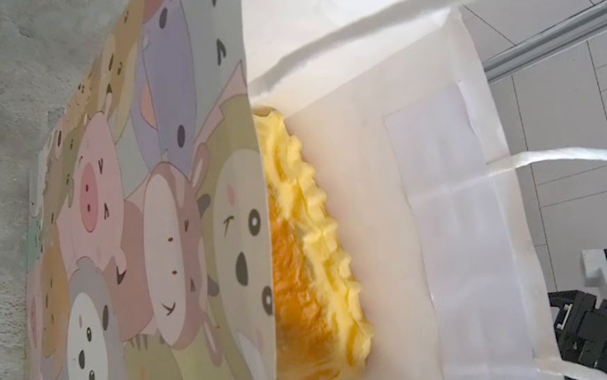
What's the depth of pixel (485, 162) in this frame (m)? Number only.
0.206

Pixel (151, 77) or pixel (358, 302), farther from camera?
pixel (358, 302)

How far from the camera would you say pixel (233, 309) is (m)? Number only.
0.108

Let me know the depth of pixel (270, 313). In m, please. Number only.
0.095

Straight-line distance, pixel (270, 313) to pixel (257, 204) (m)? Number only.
0.023

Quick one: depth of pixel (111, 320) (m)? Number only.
0.178

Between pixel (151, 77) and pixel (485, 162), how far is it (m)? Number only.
0.142

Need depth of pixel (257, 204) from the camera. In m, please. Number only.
0.104

